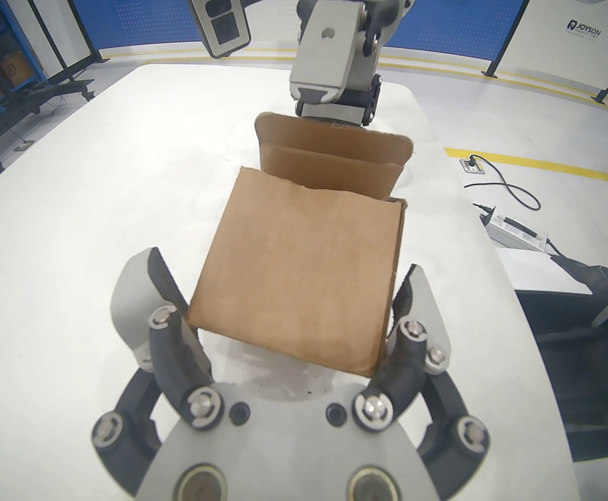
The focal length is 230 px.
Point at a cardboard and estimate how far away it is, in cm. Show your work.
Location: (298, 272)
Opposite edges: (221, 220), (396, 259)
Size in the image = sqrt((396 - 221)^2 + (259 - 220)^2) = 179 px
Actual size: about 8.9 cm
Depth = focal length * actual size / size in the image = 230 * 8.9 / 179 = 11.4 cm
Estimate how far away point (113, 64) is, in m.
2.38
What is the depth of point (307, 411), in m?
0.06
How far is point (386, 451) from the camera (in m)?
0.05
